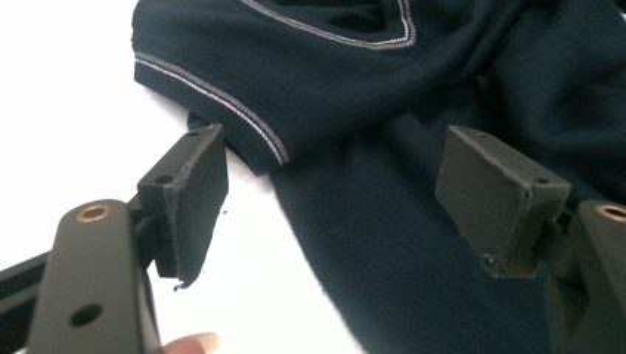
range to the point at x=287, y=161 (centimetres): 20.8
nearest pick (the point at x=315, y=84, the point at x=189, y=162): point at x=189, y=162
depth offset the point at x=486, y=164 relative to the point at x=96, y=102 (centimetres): -13.9
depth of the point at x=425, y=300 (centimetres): 18.1
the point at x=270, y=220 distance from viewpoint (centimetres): 20.1
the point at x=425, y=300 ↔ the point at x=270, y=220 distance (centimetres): 10.2
